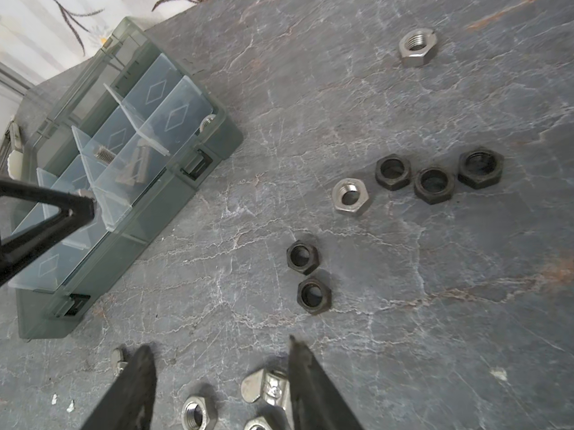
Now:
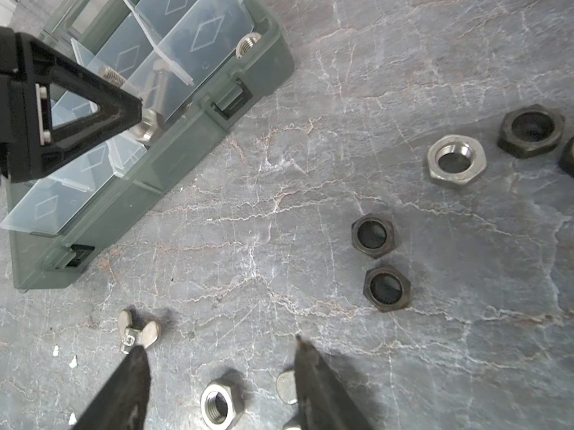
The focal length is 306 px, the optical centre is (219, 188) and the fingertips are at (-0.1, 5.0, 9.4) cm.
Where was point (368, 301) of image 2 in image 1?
[303, 308]
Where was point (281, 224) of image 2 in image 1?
[239, 258]
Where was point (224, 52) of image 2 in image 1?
[191, 129]
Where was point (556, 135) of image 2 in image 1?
[405, 173]
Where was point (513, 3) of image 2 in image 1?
[379, 87]
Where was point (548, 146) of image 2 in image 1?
[403, 181]
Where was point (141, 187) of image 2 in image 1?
[129, 239]
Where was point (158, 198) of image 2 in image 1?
[144, 248]
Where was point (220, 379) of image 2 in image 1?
[197, 394]
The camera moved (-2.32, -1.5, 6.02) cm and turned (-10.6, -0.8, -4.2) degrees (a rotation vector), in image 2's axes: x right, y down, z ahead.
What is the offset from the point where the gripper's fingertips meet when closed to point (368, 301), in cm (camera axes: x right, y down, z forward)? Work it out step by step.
Match in image 1: (303, 308)
Lens distortion: small
Corrected for the turn = (303, 308) rotated by (10.6, 0.8, 4.2) degrees = (296, 252)
Shift in x = 296 - 368 = -72 px
Pixels from centre = 296 - 219 = 77 px
Depth = (focal length × move right - pixels from centre × move ahead) / shift = (306 × (-2.32) - 77 × 6.02) / (-72) = (-709.92 - 463.54) / (-72) = -1173.46 / (-72) = 16.3 cm
Right of the camera ≈ 7.9 cm
Down from the camera ≈ 5.6 cm
From the fingertips = (right, down, depth) - fingertips = (7.9, 5.6, 16.3) - (-0.1, 5.0, 9.4) = (8.0, 0.6, 6.9) cm
Between the fingers? no
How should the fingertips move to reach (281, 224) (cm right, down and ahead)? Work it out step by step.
Match in image 1: (239, 258)
Lens distortion: small
Corrected for the turn = (239, 258) rotated by (10.6, 0.8, 4.2) degrees = (240, 202)
Shift in x = 240 - 281 = -41 px
Pixels from centre = 240 - 219 = 21 px
Depth = (focal length × move right - pixels from centre × move ahead) / shift = (306 × (-2.32) - 21 × 6.02) / (-41) = (-709.92 - 126.42) / (-41) = -836.34 / (-41) = 20.4 cm
Right of the camera = (x - centre x) × depth / focal length = (281 - 219) × 20.4 / 306 = 4.1 cm
Down from the camera = (y - centre y) × depth / focal length = (224 - 188) × 20.4 / 306 = 2.4 cm
From the fingertips = (right, down, depth) - fingertips = (4.1, 2.4, 20.4) - (-0.1, 5.0, 9.4) = (4.2, -2.6, 11.0) cm
Between the fingers? no
